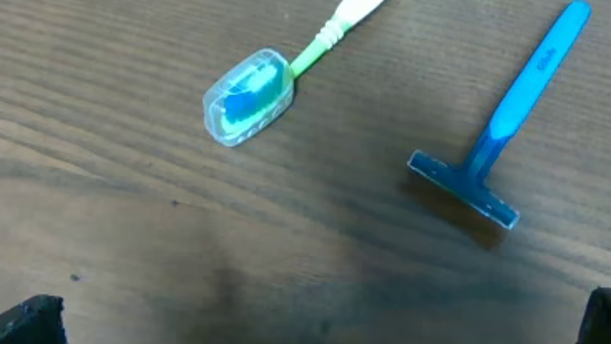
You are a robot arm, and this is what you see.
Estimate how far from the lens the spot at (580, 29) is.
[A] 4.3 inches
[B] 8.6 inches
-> [B]
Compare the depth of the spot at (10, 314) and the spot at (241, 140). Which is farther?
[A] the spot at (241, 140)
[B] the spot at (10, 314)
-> [A]
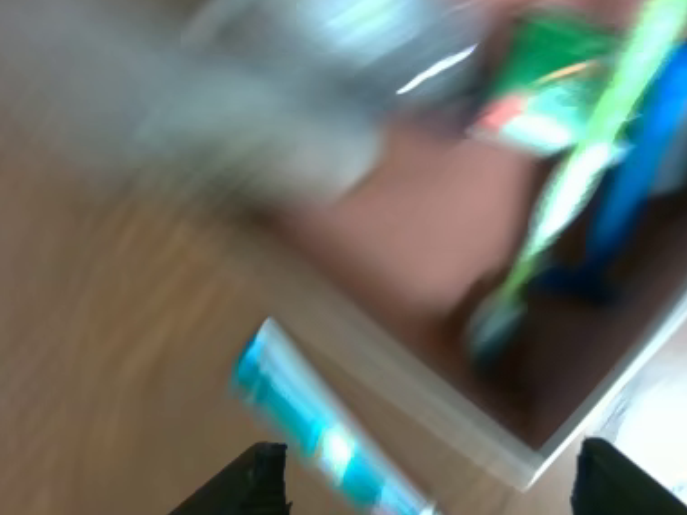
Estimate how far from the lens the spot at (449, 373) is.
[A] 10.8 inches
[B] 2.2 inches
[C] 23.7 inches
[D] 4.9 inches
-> [A]
